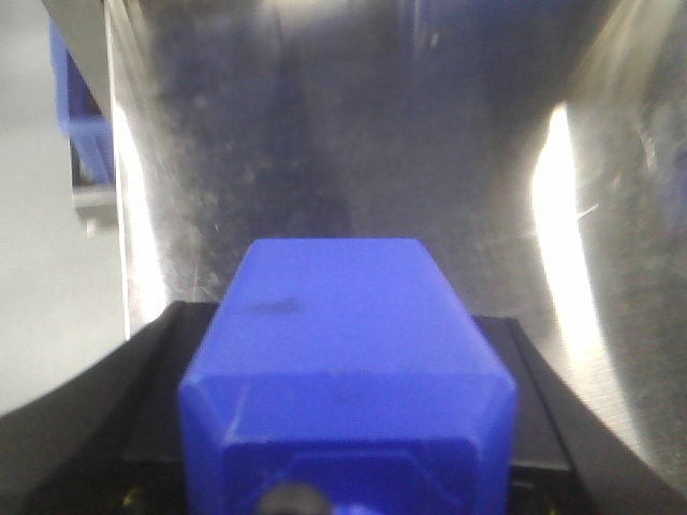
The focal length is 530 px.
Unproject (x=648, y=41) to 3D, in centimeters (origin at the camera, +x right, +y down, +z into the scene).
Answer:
(27.7, -16.6, 46.4)

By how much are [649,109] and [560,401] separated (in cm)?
42.9

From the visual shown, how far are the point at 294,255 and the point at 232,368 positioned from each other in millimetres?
47

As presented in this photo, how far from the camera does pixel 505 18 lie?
473mm

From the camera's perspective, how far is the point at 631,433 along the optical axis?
310 millimetres

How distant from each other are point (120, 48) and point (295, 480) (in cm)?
43.3

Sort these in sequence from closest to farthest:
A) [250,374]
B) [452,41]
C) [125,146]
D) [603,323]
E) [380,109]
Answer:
[250,374] → [603,323] → [125,146] → [380,109] → [452,41]

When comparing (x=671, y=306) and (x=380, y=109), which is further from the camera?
(x=380, y=109)

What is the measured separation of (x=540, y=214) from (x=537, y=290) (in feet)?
0.196

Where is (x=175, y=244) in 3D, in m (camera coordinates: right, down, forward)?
(-0.099, 0.007, 0.346)

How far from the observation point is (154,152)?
37.7cm

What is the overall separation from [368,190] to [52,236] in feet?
3.053

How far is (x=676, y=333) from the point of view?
342 millimetres

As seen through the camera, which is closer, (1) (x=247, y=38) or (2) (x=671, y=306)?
(2) (x=671, y=306)

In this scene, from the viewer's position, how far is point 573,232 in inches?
14.66

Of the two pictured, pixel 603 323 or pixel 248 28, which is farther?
pixel 248 28

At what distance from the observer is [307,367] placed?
0.070 m

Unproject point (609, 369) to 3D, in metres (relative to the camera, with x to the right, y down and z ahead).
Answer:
(0.172, 0.084, 0.328)

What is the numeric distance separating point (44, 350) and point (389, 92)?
3.034ft

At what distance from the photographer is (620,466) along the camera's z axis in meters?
0.068

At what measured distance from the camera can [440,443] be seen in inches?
2.41

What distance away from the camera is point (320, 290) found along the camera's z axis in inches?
3.79

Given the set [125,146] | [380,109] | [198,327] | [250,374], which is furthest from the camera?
[380,109]
